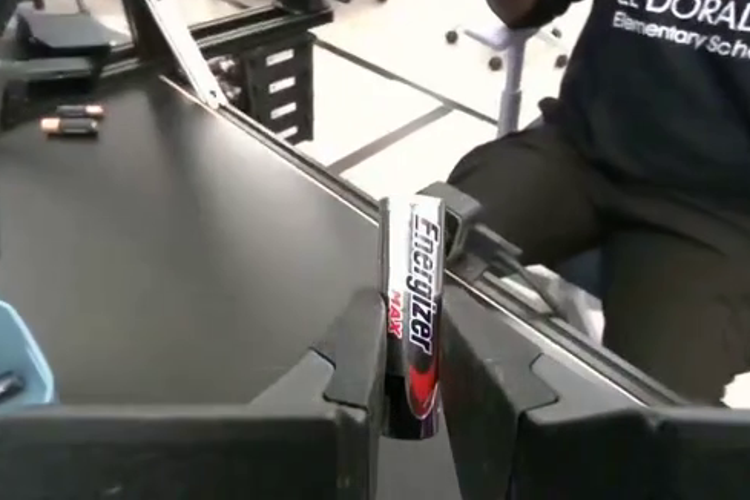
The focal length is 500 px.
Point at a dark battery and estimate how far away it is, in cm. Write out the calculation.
Pixel: (413, 213)
Edges: (412, 197), (412, 439)
Apparent size = 439 - 197 = 242 px
Actual size: about 4.9 cm
Distance = focal length * actual size / apparent size = 500 * 4.9 / 242 = 10.1 cm
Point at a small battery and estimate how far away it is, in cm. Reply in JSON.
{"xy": [59, 126], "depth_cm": 51.1}
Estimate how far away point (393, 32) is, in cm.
240.7
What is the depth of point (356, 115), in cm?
177.6
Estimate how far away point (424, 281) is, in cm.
10.2
